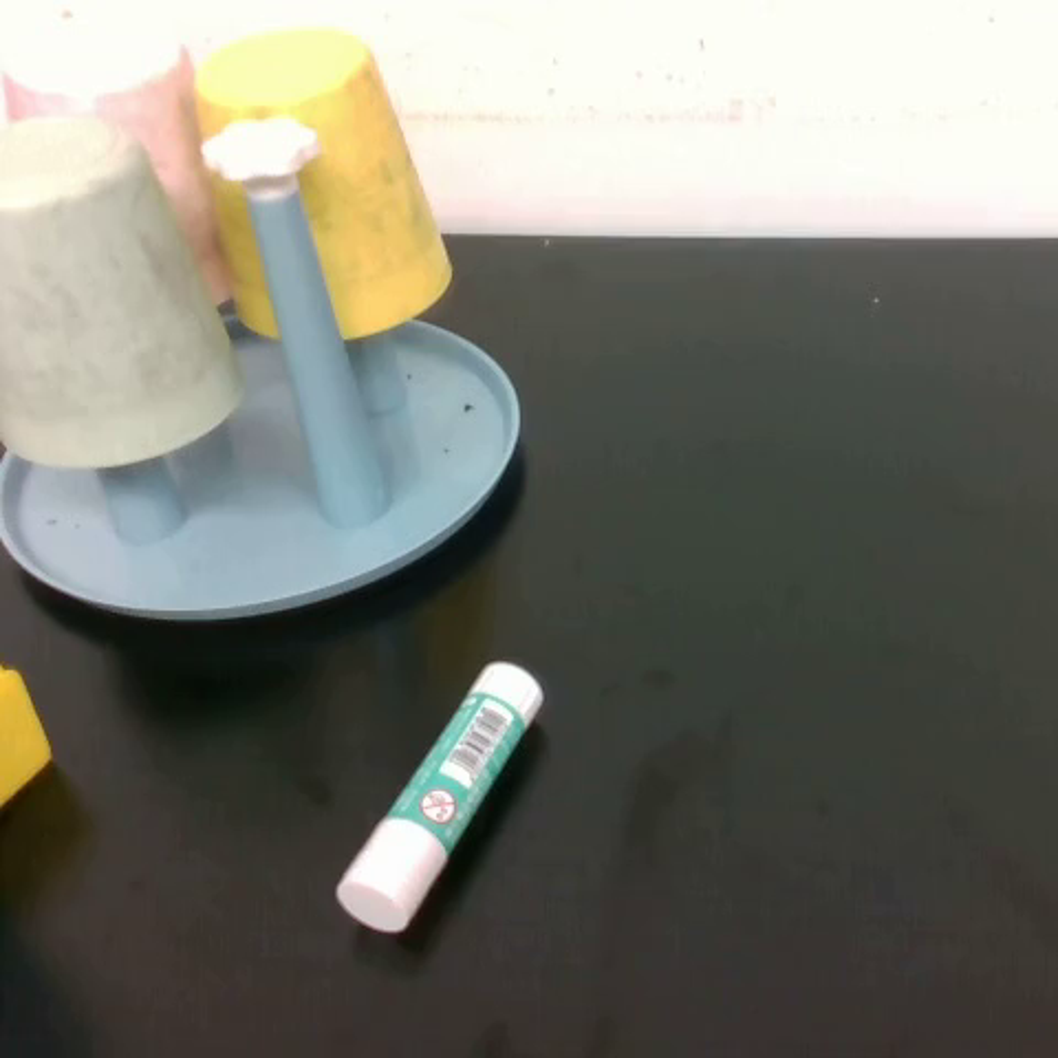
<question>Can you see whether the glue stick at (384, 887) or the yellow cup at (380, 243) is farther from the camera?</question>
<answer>the yellow cup</answer>
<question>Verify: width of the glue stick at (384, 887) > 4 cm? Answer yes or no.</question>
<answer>no</answer>
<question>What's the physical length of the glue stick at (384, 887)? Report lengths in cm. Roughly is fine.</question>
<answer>8 cm</answer>
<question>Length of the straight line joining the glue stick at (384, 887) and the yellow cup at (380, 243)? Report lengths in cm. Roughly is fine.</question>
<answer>19 cm</answer>
